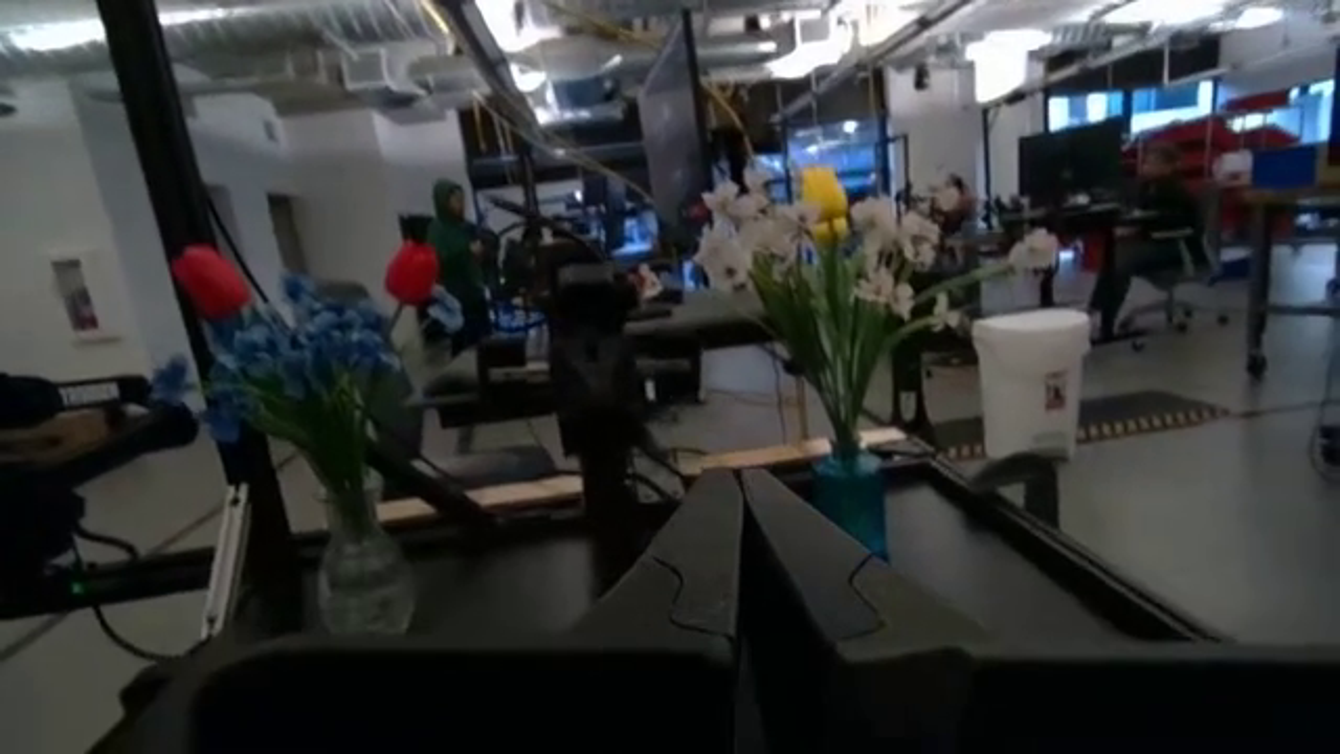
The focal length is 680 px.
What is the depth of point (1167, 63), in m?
4.876
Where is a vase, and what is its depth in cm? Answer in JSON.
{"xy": [365, 577], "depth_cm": 54.3}
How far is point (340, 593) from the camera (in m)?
0.537
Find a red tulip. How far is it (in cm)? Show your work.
Position in the image: (206, 275)
Edges: (188, 297), (232, 266)
Apparent size = √((232 − 188)² + (297 − 266)²) = 54 px
Physical size ≈ 3.3 cm
Distance from the camera = focal length × physical size / apparent size = 680 × 3.3 / 54 = 41.6 cm
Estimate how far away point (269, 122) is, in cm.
509.2
